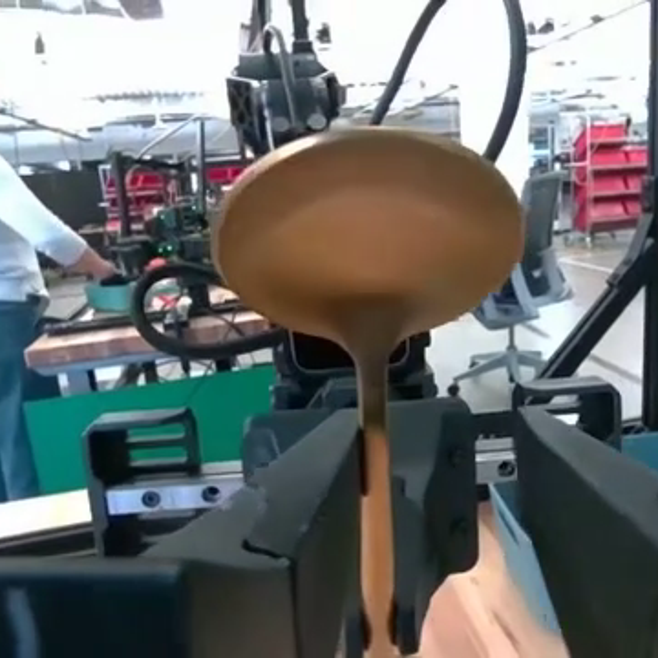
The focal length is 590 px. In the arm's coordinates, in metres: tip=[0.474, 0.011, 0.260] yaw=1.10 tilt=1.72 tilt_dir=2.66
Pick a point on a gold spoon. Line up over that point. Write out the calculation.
Gold spoon: at (368, 234)
Spot straight below the gripper: (444, 437)
Error right in the picture ~ -0.009 m
Error up in the picture ~ -0.013 m, ignoring height (the point only appears above the landing spot because of the viewpoint)
Picture right, in the arm's axes = (cos(yaw), sin(yaw)) = (cos(1.10), sin(1.10)) = (0.454, 0.891)
Picture up, in the arm's axes = (-sin(yaw), cos(yaw)) = (-0.891, 0.454)
Move = error right * picture right + error up * picture up = -0.009 * (0.454, 0.891) + (-0.013) * (-0.891, 0.454) = (0.007, -0.014) m
New position = tip + move = (0.474, 0.011) + (0.007, -0.014) = (0.481, -0.003) m
Length of the move = sqrt(0.007**2 + (-0.014)**2) = 0.016 m
Lined up before the move (within 0.02 m)? 0.016 < 0.02, so yes
